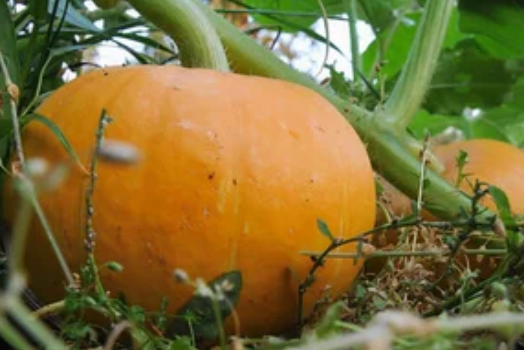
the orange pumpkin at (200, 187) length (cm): 23.4
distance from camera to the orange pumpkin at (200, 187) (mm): 856
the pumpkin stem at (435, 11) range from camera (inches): 42.5
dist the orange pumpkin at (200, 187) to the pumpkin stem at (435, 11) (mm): 313
